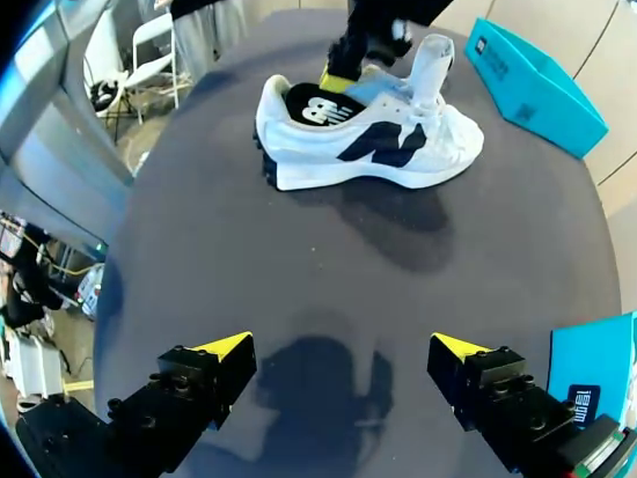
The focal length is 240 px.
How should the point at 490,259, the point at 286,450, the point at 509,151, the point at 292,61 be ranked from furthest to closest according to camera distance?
1. the point at 292,61
2. the point at 509,151
3. the point at 490,259
4. the point at 286,450

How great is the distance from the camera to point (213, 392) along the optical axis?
6.7cm

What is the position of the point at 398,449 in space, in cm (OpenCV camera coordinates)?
(7.7, 21.8, 17.1)

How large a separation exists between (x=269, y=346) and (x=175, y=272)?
0.463 feet

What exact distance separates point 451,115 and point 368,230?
16.6 centimetres

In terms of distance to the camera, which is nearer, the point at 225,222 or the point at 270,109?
the point at 270,109

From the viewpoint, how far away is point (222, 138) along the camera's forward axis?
32.3cm

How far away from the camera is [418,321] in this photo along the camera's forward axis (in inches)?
8.77

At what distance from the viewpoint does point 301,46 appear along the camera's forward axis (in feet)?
1.427

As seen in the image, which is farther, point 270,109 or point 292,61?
point 292,61

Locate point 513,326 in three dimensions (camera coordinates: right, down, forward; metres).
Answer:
(0.233, 0.106, 0.210)

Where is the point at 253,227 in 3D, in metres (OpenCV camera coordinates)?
(-0.074, -0.013, 0.268)

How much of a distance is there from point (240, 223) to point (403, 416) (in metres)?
0.273

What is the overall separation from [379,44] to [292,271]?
8.70 inches

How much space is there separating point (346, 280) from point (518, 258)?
0.233m

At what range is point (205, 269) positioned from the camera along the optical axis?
25.2 cm

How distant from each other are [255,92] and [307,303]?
0.363 m

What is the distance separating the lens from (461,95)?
0.365 meters

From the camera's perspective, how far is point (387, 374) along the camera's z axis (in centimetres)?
20.5

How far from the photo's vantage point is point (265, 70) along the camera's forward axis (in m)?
0.395

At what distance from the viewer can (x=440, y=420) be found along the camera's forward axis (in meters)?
0.179

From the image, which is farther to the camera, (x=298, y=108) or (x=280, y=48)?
(x=280, y=48)

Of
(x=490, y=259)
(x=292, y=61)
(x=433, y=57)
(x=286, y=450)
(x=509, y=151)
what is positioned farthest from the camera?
(x=292, y=61)
